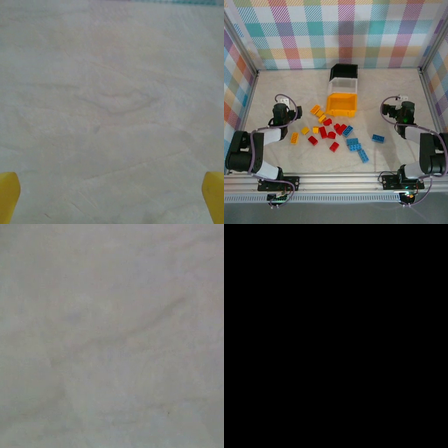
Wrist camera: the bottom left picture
Query: what is distance of the spot at pixel <9, 377> to the camera
In mm, please. No need to be exact. Digits only.
Result: 222
Query: Camera-to-spot at pixel <121, 396> range, in mm? No need to be exact. Digits only.
Result: 199
Query: Please determine how far apart the spot at pixel <39, 262> and the spot at pixel <121, 396> are. In mm, please. No need to be exact. Digits only.
Result: 130
Query: What is the true 3D distance from the spot at pixel <31, 292> to the spot at pixel <89, 378>, in mm? No need to be exact. Digits only.
Result: 85
